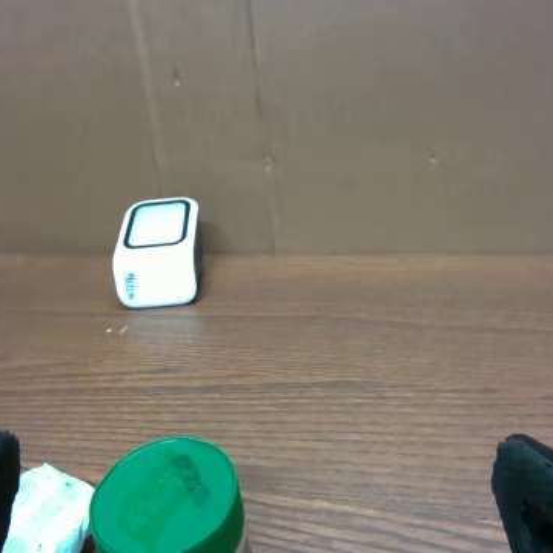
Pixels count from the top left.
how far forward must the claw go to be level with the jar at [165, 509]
Approximately 7.9 centimetres

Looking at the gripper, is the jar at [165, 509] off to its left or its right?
Left

